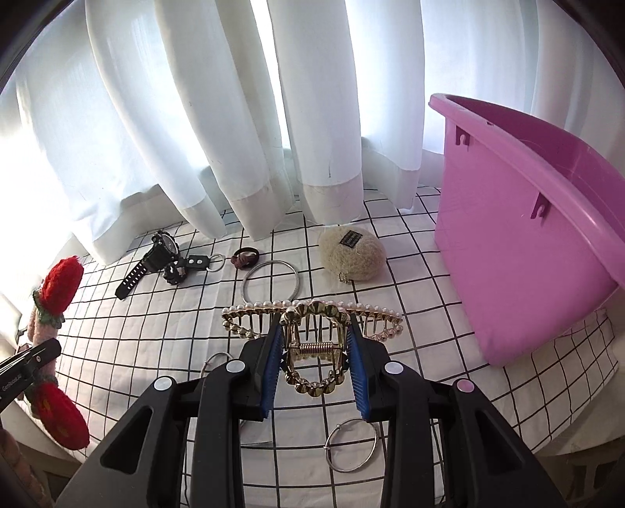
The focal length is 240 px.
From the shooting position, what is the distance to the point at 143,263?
287mm

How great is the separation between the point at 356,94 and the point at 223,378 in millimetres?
284

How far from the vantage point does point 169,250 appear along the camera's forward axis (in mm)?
297

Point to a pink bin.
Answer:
(527, 219)

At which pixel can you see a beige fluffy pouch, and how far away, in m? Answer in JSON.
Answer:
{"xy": [352, 254], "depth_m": 0.242}

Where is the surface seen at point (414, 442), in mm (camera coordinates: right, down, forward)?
(26, 46, 46)

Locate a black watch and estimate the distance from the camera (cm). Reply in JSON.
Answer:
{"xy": [152, 258], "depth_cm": 28.3}

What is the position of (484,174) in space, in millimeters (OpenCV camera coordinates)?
(129, -69, 139)

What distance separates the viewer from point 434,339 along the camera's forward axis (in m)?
0.209

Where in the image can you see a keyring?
[203,264]

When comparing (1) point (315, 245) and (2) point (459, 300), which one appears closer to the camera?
(2) point (459, 300)

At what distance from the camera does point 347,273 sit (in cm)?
25.0

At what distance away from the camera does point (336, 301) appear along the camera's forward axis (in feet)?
0.835

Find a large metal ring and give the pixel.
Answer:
(272, 283)

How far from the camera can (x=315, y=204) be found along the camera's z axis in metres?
0.304

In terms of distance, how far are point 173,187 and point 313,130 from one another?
0.638ft

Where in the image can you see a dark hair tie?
(244,258)

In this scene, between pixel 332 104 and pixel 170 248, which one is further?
pixel 170 248

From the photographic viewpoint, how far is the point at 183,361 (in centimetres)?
22.2

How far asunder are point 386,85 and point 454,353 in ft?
1.017

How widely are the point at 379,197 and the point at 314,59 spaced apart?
23.4 centimetres

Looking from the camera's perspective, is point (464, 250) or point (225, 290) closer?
point (464, 250)

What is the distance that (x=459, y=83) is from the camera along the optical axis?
0.695 ft
